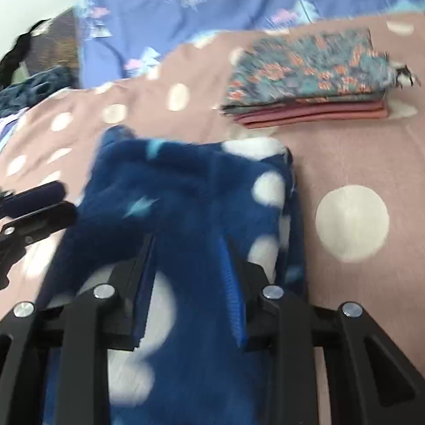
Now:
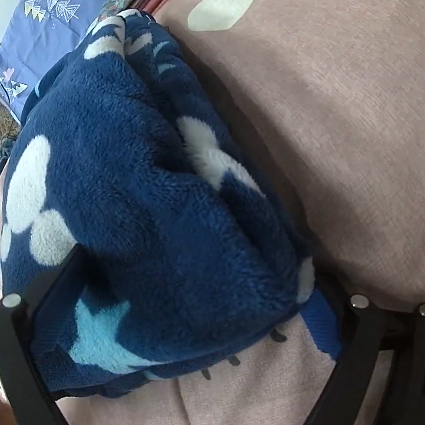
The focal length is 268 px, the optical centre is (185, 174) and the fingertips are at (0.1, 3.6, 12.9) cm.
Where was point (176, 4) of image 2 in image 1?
[315, 156]
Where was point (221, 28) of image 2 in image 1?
[338, 257]
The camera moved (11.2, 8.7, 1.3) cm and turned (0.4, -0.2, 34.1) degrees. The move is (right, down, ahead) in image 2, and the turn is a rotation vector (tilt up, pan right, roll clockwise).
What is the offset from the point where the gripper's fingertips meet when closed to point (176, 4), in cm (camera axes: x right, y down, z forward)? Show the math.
Match in image 1: (315, 156)
Lens distortion: too large to triangulate
Depth: about 24.6 cm
Right of the camera: about -0.9 cm
Down from the camera: about -18.2 cm
Offset = (right, down, depth) - fingertips = (-0.9, -18.2, 24.6) - (0.1, 3.6, 12.9) = (-1.0, -21.8, 11.7) cm
Would closing now pinch that exact spot? no
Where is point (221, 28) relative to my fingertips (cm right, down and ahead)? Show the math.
Match in image 1: (338, 257)
Lens distortion: too large to triangulate
Depth: about 16.6 cm
Right of the camera: about 2.5 cm
Down from the camera: about -10.2 cm
Offset = (right, down, depth) - fingertips = (2.5, -10.2, 16.6) - (0.1, 3.6, 12.9) = (2.4, -13.8, 3.7) cm
Would closing now pinch that exact spot? no
